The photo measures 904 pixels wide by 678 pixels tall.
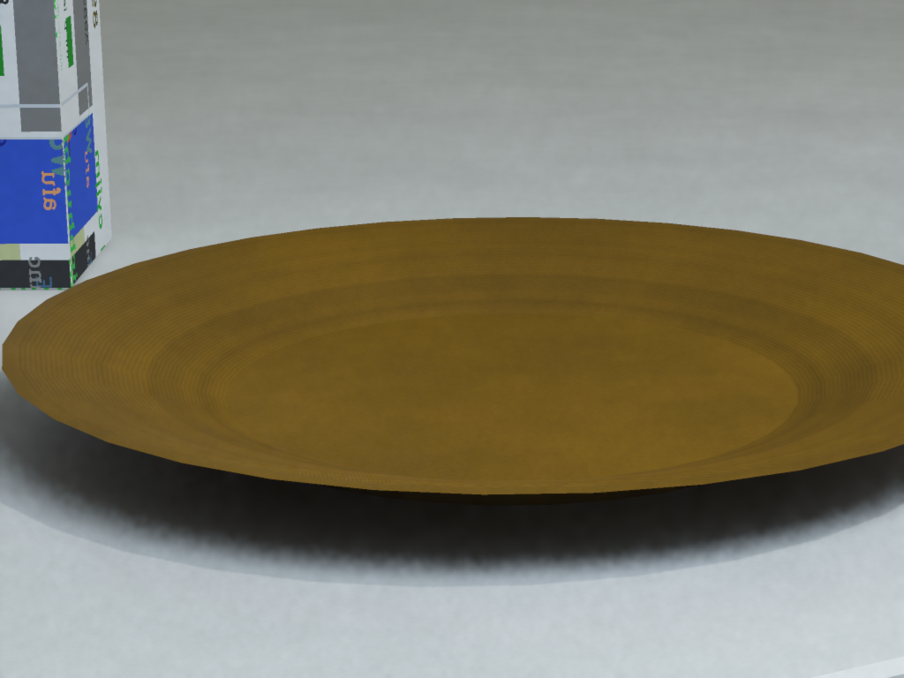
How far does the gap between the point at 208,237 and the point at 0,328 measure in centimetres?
11.1

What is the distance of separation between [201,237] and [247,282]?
4.40 inches

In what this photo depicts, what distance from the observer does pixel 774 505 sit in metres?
0.424

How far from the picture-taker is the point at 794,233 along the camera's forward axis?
65.1cm

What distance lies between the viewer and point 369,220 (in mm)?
675

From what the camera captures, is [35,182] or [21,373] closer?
[21,373]

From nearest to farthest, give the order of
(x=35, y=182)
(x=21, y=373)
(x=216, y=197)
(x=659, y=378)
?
(x=21, y=373)
(x=659, y=378)
(x=35, y=182)
(x=216, y=197)

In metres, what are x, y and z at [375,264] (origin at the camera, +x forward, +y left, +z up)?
(0.566, 0.020, 0.019)

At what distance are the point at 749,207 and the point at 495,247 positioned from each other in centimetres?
13.9

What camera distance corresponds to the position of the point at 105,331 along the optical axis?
1.638 feet

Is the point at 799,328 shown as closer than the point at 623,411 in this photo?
No

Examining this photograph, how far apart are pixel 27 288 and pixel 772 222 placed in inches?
8.98

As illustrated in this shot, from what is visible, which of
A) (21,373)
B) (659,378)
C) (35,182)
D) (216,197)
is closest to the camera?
(21,373)

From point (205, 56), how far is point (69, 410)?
61.5 cm

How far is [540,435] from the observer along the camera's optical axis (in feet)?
1.490

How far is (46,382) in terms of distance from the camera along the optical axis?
45.0cm

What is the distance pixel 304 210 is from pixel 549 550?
0.306 metres

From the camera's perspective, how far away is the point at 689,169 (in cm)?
74.8

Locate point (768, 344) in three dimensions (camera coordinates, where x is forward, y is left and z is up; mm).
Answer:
(514, -75, -1)

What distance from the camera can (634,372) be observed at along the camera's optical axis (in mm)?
498

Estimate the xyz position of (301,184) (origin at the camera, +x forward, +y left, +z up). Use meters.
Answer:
(0.730, 0.051, 0.052)

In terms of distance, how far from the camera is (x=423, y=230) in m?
0.583
